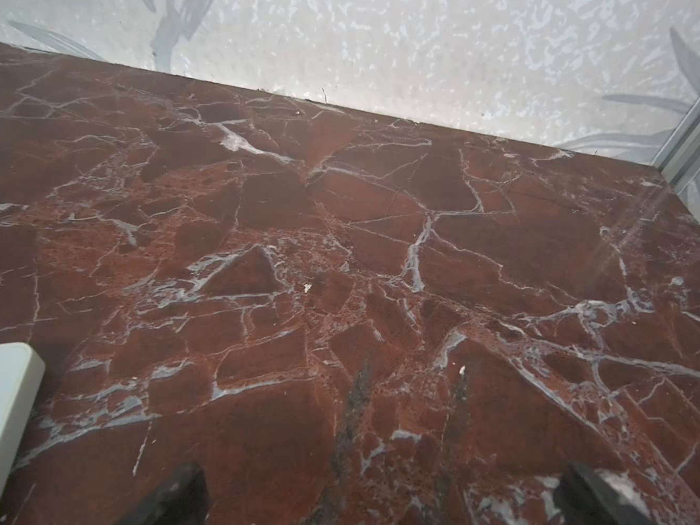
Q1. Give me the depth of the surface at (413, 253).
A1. Approx. 251 millimeters

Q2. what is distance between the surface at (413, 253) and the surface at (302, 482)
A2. Approx. 151 millimeters

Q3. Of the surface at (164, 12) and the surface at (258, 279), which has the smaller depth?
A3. The surface at (258, 279)

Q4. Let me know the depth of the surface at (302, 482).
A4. Approx. 153 millimeters

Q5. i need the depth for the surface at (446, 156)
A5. Approx. 343 millimeters

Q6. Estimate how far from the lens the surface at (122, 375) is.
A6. Approx. 178 millimeters

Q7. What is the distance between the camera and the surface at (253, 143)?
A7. Approx. 326 millimeters

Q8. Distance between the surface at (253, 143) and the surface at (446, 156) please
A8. Approx. 180 millimeters

